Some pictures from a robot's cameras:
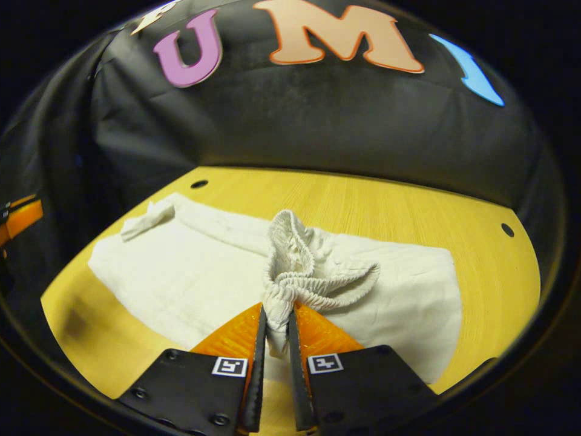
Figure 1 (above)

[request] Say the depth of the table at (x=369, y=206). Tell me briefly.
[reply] 418 millimeters, roughly.
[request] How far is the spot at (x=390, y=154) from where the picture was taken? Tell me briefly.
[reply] Looks like 455 millimeters.
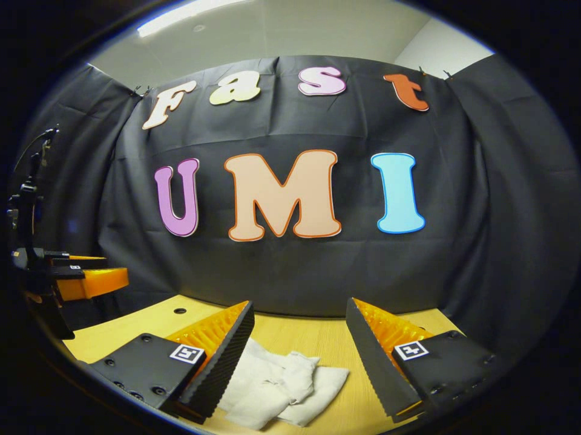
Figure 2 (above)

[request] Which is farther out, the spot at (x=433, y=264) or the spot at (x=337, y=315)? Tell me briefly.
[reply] The spot at (x=337, y=315), by depth.
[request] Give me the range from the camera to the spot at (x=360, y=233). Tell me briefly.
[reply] 554 millimeters.
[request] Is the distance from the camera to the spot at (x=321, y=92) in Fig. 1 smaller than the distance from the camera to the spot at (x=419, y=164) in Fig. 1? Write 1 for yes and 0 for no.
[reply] 1
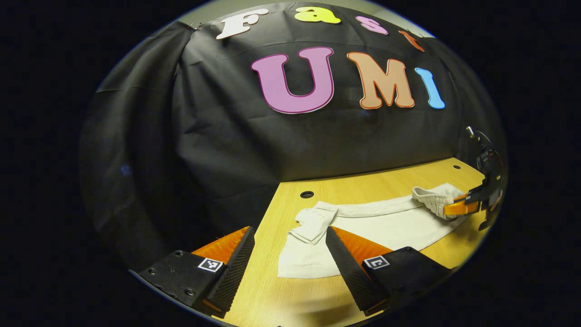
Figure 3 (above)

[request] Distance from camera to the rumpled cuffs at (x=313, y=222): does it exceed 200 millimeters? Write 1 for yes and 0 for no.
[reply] 1
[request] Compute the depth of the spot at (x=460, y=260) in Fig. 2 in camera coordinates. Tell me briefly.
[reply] 472 millimeters, roughly.
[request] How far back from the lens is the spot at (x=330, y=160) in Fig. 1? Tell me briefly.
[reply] The depth is 526 millimeters.
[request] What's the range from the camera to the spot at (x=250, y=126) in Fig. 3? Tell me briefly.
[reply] About 551 millimeters.
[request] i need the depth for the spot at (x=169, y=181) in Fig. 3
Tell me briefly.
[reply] It's roughly 453 millimeters from the lens.
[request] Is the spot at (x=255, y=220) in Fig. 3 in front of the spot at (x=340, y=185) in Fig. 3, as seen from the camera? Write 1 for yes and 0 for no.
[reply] 0
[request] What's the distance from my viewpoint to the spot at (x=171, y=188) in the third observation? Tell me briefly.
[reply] Roughly 465 millimeters from the viewpoint.
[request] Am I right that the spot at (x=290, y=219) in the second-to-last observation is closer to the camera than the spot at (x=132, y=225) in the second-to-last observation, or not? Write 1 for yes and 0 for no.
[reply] 1
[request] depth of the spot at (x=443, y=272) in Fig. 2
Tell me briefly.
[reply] 486 millimeters, roughly.
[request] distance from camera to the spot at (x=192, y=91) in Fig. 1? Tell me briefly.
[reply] The depth is 413 millimeters.
